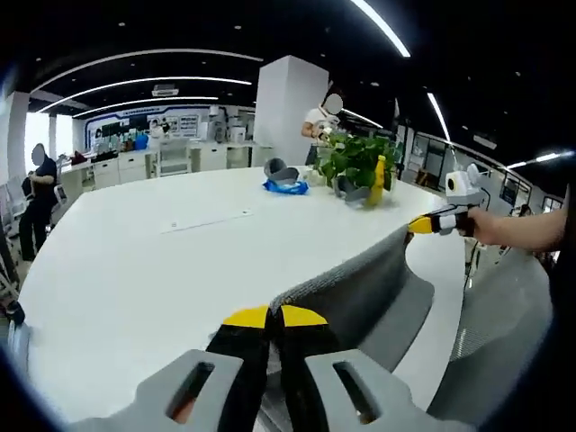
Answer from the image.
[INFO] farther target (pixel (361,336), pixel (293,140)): pixel (293,140)
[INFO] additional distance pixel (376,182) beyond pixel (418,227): 413 millimetres
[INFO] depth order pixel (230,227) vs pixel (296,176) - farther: pixel (296,176)
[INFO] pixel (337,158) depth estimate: 743 millimetres
